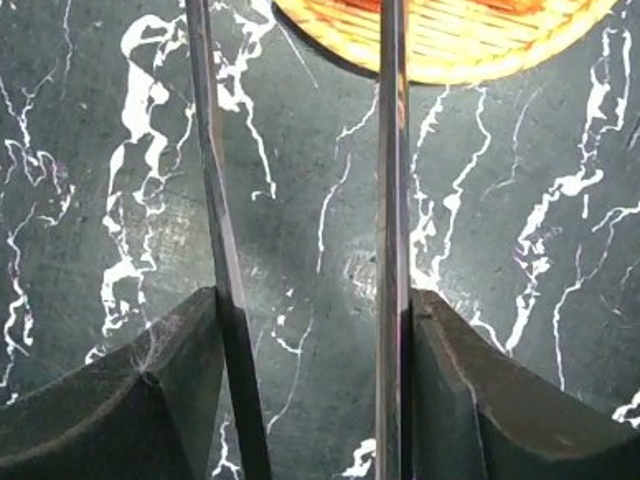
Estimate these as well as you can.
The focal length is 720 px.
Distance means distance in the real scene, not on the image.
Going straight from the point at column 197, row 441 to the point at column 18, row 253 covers 0.222m.
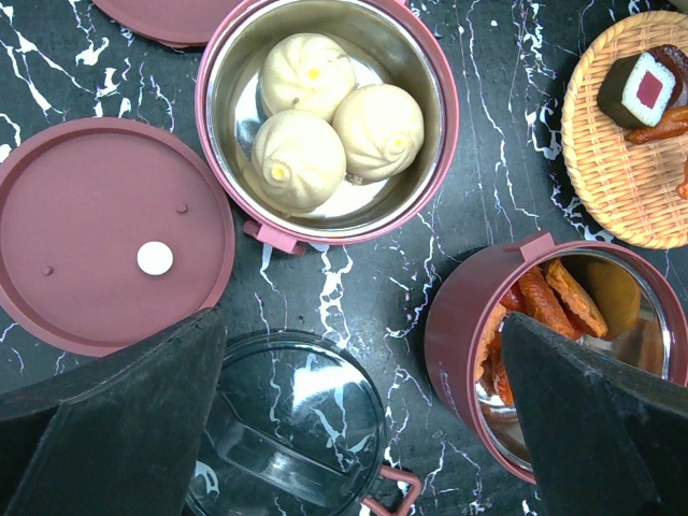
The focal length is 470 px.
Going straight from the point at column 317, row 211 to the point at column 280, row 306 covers 0.070m.
